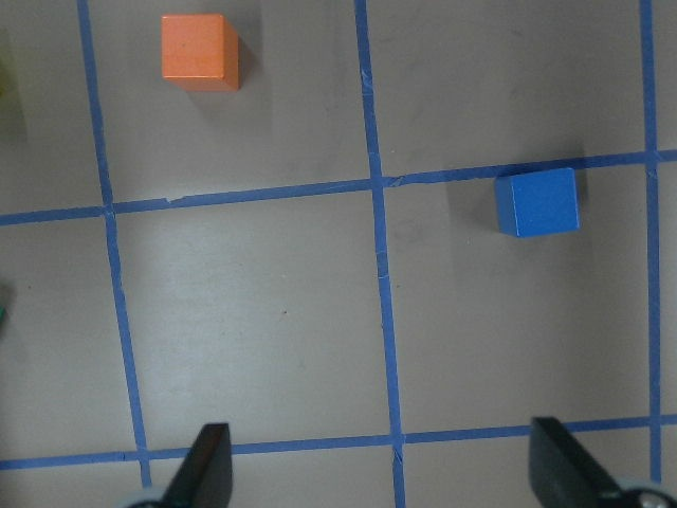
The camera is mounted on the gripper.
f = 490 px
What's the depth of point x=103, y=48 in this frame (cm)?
Roughly 43.3 centimeters

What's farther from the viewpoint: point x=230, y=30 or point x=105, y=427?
Point x=105, y=427

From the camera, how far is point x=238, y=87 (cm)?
Roughly 43.2 centimeters

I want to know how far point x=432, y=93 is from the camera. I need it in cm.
Roughly 42.5 centimeters

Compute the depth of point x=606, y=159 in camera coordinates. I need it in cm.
Roughly 42.5 centimeters

